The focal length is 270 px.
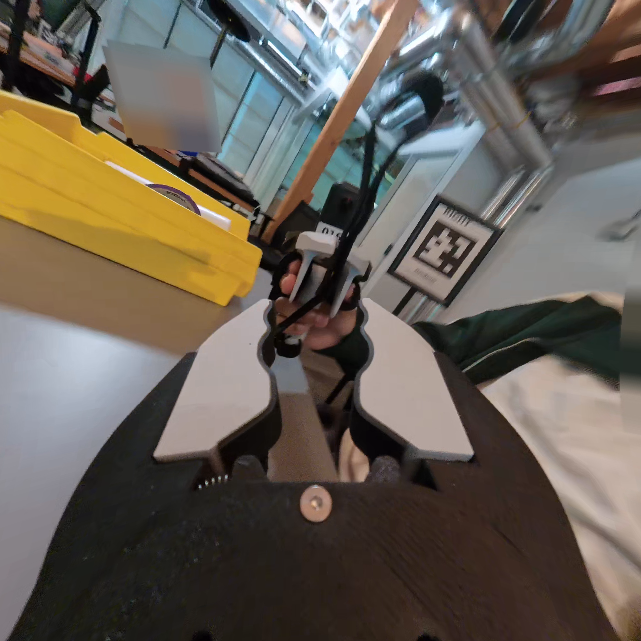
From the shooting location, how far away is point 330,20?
3084 mm

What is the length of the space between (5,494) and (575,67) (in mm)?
3475

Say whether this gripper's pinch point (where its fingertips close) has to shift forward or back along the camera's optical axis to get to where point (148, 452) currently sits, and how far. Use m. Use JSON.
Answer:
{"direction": "back", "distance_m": 0.082}

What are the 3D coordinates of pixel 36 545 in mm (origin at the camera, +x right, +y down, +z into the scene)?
(-118, 93, 111)

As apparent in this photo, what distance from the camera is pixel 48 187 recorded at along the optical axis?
0.268 metres

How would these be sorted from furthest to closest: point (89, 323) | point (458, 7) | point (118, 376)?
point (458, 7)
point (89, 323)
point (118, 376)

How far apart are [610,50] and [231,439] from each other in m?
3.421

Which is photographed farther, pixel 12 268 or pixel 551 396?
pixel 551 396

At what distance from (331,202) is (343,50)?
162.97 inches

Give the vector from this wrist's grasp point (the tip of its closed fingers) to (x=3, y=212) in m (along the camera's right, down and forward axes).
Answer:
(-0.319, -0.100, 0.128)

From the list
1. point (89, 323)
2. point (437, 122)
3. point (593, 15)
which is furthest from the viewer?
point (437, 122)

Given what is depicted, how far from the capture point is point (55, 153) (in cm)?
25.4

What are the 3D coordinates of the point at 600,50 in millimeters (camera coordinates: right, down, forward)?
(2050, -1971, 1967)

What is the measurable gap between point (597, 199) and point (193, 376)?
3383 millimetres

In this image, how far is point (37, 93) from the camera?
2644mm

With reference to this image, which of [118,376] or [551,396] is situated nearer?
[118,376]

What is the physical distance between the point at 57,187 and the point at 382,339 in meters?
0.362

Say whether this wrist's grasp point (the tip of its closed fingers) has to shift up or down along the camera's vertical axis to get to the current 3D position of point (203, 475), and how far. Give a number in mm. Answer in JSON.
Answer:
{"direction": "down", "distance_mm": 44}

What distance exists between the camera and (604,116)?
2.323 metres

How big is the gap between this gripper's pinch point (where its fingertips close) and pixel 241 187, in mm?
1728

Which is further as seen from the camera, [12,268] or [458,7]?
[458,7]

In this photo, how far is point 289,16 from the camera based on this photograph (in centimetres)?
342.6

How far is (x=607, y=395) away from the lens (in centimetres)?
26.3

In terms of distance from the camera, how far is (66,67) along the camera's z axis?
9.176 feet

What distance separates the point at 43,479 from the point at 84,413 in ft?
0.135

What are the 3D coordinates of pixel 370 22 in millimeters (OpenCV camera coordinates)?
(541, -3236, 2917)

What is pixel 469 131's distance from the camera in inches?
115.17
